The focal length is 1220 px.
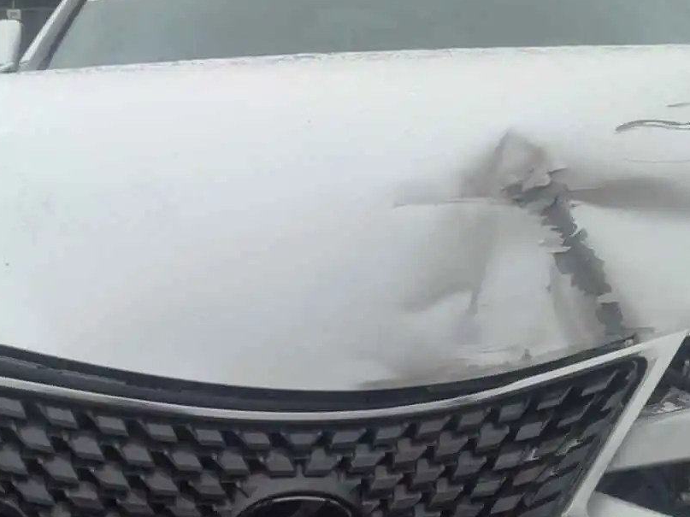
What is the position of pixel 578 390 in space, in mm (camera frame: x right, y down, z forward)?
(308, 176, 1601)

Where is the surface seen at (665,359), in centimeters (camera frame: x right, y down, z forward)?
(43, 14, 163)

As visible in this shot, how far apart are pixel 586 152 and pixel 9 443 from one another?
0.94m

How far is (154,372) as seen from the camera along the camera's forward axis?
5.08ft

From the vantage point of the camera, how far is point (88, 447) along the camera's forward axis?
151 cm

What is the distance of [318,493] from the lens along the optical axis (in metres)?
1.50

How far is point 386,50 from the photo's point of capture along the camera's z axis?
282cm

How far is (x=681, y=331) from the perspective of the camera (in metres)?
1.66

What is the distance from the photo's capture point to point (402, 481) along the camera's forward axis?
1535 mm

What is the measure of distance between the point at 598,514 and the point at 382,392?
1.10 ft

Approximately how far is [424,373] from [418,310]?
10 cm

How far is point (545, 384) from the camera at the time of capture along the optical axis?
1554mm

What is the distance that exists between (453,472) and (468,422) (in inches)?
2.8

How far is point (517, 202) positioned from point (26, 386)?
0.75 m

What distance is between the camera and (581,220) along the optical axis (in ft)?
5.85

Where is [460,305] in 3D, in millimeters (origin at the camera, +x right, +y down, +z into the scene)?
(156, 65, 1646)

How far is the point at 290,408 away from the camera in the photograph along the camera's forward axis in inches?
59.6

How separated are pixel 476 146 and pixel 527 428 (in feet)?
1.59
